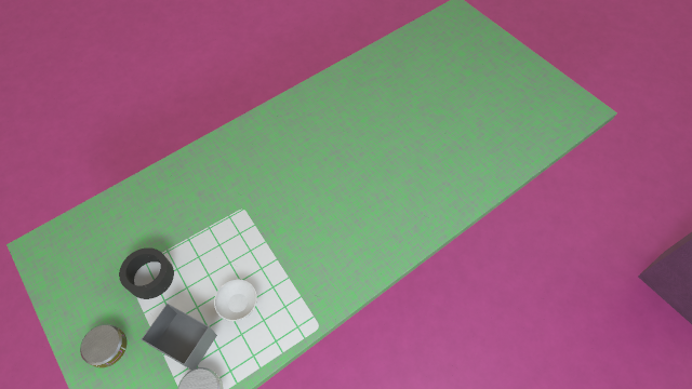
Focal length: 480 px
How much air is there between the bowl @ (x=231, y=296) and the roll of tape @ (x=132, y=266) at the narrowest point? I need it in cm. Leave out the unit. 12
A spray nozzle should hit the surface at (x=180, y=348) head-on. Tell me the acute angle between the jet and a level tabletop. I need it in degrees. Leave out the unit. 90
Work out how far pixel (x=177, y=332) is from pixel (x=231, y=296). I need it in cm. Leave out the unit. 13
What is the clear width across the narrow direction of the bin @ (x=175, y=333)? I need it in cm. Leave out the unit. 8
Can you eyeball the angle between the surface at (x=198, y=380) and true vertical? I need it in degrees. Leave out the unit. 90
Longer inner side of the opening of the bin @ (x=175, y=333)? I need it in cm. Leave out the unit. 10
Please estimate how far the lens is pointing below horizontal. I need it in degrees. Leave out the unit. 60
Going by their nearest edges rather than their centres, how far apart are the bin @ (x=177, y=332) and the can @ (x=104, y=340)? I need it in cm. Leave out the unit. 6
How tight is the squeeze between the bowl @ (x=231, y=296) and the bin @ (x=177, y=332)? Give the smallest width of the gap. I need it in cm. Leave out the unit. 3
